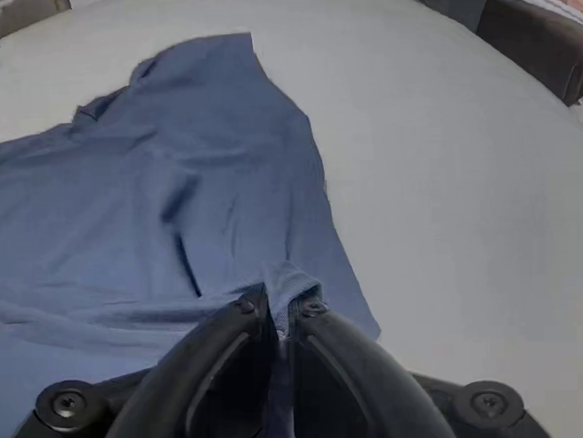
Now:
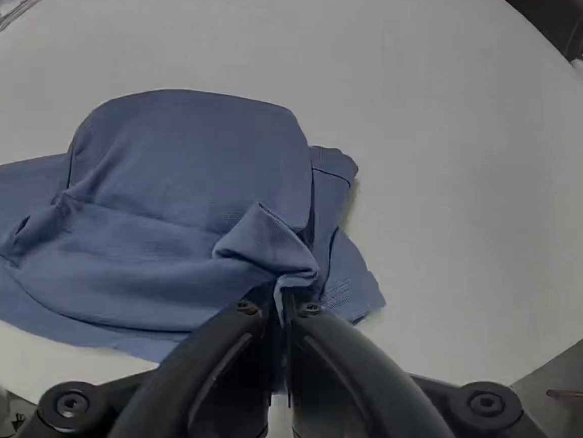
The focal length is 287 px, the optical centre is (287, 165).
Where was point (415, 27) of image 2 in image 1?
[484, 190]
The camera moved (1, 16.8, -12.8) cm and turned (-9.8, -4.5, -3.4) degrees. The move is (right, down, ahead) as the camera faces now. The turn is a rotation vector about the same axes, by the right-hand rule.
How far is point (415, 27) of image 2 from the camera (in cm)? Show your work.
In image 1: (484, 190)
Lens distortion: too large to triangulate
Depth ≈ 30.6 cm
